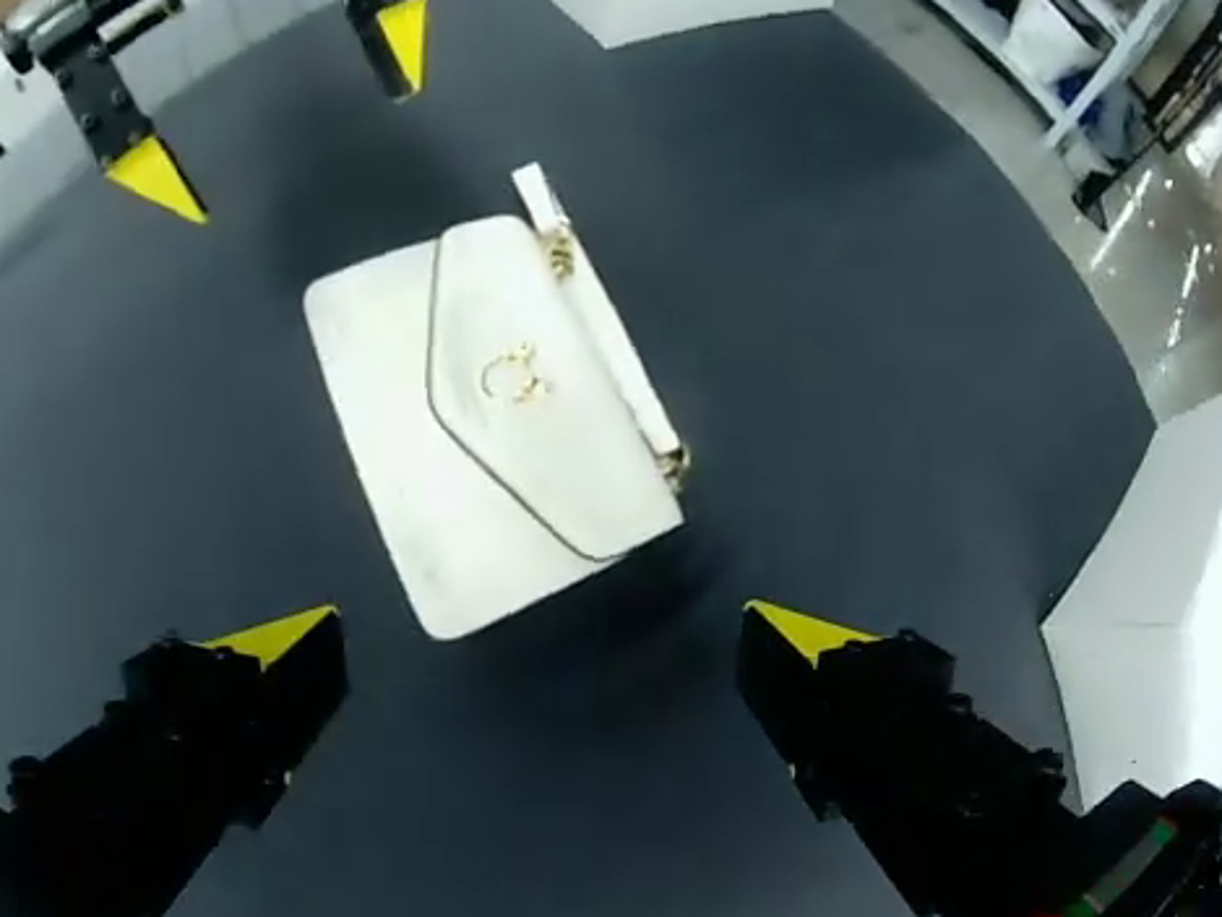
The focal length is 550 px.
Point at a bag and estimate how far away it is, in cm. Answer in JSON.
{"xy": [498, 418], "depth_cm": 25.6}
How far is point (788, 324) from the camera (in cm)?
32.8
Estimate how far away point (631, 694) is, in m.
0.269
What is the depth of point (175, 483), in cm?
31.4
